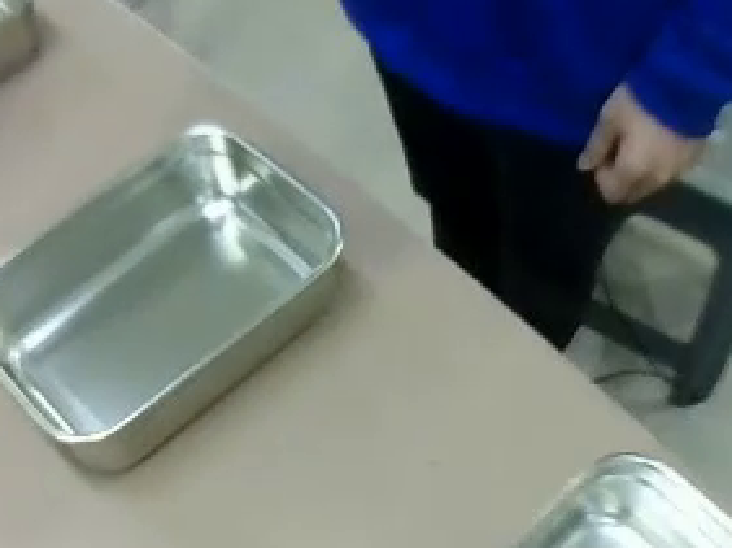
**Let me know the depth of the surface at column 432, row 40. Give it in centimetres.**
Estimated at 76 cm.

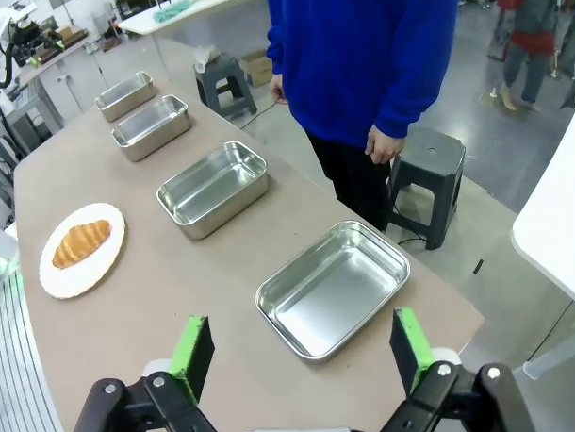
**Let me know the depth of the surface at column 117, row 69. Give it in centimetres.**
Estimated at 329 cm.

